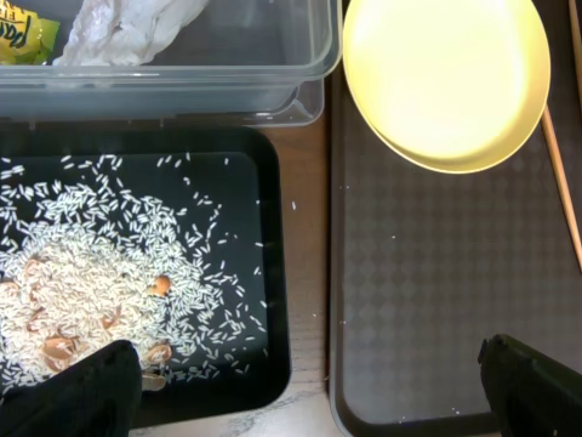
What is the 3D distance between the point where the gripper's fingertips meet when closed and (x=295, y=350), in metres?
0.218

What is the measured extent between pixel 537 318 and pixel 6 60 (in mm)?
452

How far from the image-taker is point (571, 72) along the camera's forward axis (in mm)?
352

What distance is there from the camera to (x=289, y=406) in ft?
0.988

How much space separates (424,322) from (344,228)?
10.4 cm

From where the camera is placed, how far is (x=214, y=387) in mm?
288

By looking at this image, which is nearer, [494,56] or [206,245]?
[206,245]

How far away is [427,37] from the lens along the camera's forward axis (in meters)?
0.324

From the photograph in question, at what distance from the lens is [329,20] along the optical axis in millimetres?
206

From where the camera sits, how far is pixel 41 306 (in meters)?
0.269

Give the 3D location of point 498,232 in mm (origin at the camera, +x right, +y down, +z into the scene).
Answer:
(182, 12, 336)

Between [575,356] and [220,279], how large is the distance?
0.330 m

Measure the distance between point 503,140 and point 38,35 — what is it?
354 mm

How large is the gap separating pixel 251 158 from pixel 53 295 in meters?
0.165

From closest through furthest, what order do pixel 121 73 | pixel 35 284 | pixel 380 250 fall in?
1. pixel 121 73
2. pixel 35 284
3. pixel 380 250

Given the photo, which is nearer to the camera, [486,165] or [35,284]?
[35,284]

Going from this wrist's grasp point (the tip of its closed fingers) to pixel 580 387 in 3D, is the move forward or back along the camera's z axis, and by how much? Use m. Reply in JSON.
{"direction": "back", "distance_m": 0.034}

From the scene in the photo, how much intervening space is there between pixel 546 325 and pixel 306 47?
31.8 cm

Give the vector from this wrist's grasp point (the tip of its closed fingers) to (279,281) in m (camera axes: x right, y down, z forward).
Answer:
(-0.011, 0.013, 0.199)

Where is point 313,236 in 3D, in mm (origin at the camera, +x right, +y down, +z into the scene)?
(18, 14, 307)

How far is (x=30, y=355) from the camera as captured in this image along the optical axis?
26.7 centimetres

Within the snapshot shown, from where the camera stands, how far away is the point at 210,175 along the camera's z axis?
0.293m

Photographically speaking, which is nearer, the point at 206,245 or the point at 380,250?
the point at 206,245

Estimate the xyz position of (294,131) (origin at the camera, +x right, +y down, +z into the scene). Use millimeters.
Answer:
(3, -67, 306)

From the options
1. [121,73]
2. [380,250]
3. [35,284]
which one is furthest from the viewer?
[380,250]

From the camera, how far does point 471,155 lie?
1.070 feet

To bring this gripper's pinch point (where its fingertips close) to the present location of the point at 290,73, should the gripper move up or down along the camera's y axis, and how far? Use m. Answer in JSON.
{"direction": "up", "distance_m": 0.109}
